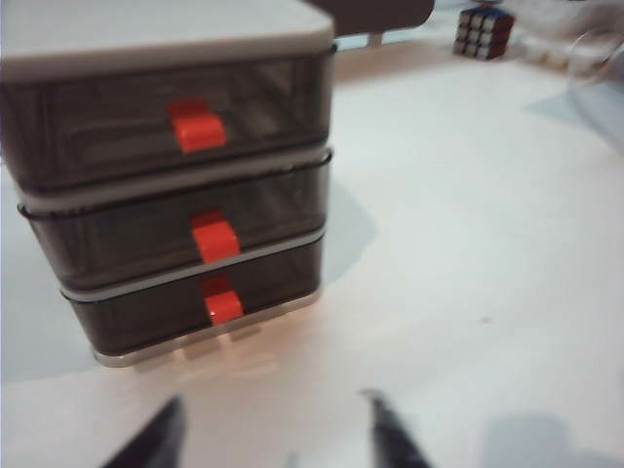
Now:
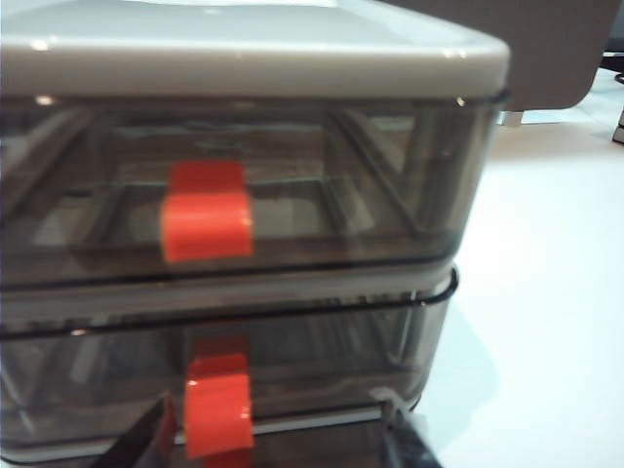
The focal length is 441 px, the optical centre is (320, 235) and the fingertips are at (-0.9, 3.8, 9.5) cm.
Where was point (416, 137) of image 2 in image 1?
[295, 73]
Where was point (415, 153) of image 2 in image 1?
[296, 81]
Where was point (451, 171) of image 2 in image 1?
[318, 90]
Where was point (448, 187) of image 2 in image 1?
[318, 100]
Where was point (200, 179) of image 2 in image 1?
[187, 109]
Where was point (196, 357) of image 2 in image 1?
[194, 219]
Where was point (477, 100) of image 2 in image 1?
[322, 53]
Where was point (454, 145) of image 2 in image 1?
[315, 76]
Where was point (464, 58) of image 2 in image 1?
[312, 30]
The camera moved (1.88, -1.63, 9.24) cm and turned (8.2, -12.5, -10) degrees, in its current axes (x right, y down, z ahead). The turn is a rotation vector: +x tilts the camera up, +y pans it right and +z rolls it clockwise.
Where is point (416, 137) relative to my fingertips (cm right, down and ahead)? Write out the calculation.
Same point in image 1: (295, 73)
Lens distortion: small
Corrected for the turn = (295, 73) rotated by (-8.2, 12.5, 10) degrees = (413, 146)
Disparity in y = 146 - 137 = 9 px, too small to triangulate
Depth by eye ~ 10.2 cm
Right of the camera = (x - centre x) * depth / focal length = (416 - 320) * 10.2 / 441 = 2.2 cm
Down from the camera = (y - centre y) * depth / focal length = (137 - 235) * 10.2 / 441 = -2.3 cm
Offset = (right, down, depth) - fingertips = (2.2, -2.3, 10.2) - (-0.9, 3.8, 9.5) = (3.1, -6.1, 0.7) cm
Between the fingers? no
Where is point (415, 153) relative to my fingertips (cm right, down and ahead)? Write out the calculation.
Same point in image 1: (296, 81)
Lens distortion: small
Corrected for the turn = (296, 81) rotated by (-8.2, 12.5, 10) degrees = (413, 153)
Disparity in x = 413 - 415 = -2 px, too small to triangulate
Depth by eye ~ 10.4 cm
Right of the camera = (x - centre x) * depth / focal length = (415 - 320) * 10.4 / 441 = 2.2 cm
Down from the camera = (y - centre y) * depth / focal length = (153 - 235) * 10.4 / 441 = -1.9 cm
Offset = (right, down, depth) - fingertips = (2.2, -1.9, 10.4) - (-0.9, 3.8, 9.5) = (3.1, -5.7, 0.9) cm
Between the fingers? no
